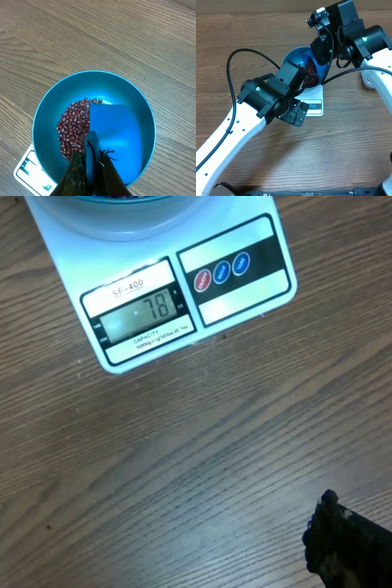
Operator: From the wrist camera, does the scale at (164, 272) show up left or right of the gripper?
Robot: Right, no doubt.
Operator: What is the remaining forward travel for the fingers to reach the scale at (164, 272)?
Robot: Looks like 18.7 cm.
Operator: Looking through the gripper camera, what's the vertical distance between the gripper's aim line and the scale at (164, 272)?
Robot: Roughly 3.9 cm up.
